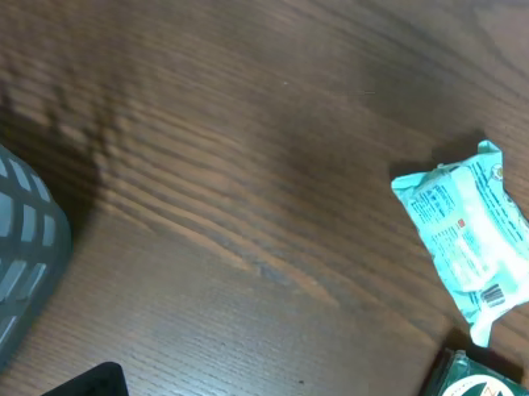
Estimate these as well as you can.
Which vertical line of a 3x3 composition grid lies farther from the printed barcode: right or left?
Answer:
left
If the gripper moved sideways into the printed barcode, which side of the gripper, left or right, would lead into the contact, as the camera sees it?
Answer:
right
